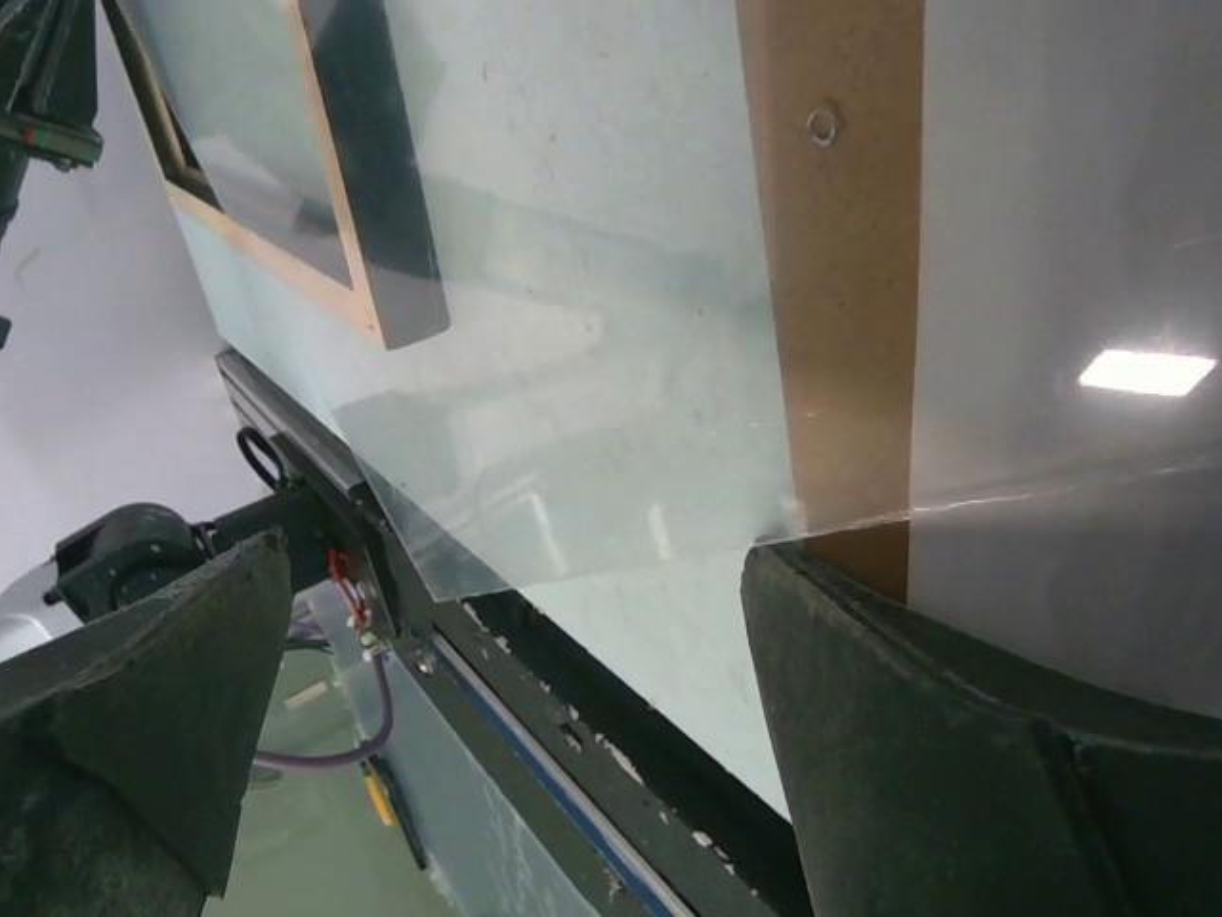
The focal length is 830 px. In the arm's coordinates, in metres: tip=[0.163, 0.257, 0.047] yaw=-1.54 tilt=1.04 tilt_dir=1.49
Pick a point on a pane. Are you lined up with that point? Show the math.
Pane: pixel (568, 421)
Where the gripper would land, going straight down: (678, 475)
Offset right in the image ≈ -0.039 m
Offset up in the image ≈ -0.016 m, after correcting for the viewing angle (in raw pixels, the point is above the landing spot)
Image right, in the arm's axes = (cos(yaw), sin(yaw)) = (cos(-1.54), sin(-1.54)) = (0.031, -1.000)
Image up, in the arm's axes = (-sin(yaw), cos(yaw)) = (1.000, 0.031)
Move = offset right × image right + offset up × image up = -0.039 × (0.031, -1.000) + (-0.016) × (1.000, 0.031) = (-0.017, 0.039) m
New position = tip + move = (0.163, 0.257) + (-0.017, 0.039) = (0.146, 0.296) m
Length of the move = √((-0.017)² + 0.039²) = 0.043 m
Lined up (within 0.02 m)? 0.043 ≥ 0.02, so no
